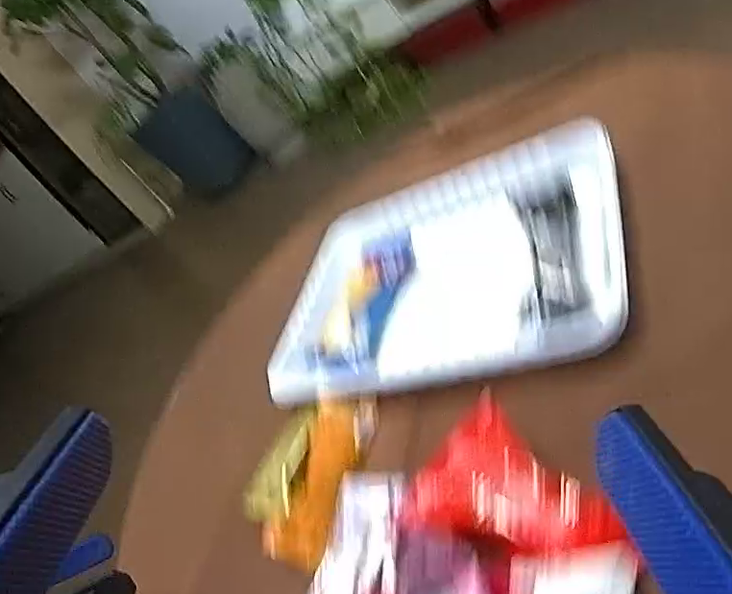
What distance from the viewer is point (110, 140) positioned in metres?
2.644

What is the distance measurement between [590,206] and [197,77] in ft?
7.067

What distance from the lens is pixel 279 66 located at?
81.71 inches

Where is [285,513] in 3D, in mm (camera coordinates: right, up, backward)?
(-52, -143, -366)

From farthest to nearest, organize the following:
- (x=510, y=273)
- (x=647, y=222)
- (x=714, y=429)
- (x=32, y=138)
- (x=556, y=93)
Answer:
(x=32, y=138)
(x=556, y=93)
(x=510, y=273)
(x=647, y=222)
(x=714, y=429)

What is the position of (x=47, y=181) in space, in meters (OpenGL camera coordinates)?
(-1.791, 0.616, -2.920)

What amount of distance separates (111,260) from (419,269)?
9.997 ft

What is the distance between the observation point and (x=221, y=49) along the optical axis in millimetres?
2071

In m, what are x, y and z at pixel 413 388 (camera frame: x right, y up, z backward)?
(0.032, -0.062, -0.397)

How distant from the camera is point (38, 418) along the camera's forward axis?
7.580ft

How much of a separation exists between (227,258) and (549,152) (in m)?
1.764

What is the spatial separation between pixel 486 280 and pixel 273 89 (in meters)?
1.948

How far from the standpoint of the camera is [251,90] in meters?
2.148

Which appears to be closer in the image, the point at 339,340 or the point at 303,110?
the point at 339,340

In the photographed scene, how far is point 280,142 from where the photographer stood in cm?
230.6

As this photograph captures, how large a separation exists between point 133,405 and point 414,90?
1.452 metres

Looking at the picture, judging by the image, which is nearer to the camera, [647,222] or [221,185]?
[647,222]

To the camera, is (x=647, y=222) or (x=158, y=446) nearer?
(x=647, y=222)

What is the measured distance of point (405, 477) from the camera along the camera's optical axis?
1.147 feet

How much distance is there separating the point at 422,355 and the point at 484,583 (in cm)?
19.7

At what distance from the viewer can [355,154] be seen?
1947 millimetres

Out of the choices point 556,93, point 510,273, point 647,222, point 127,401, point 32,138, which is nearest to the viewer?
point 647,222

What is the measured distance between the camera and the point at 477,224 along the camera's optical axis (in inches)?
18.29
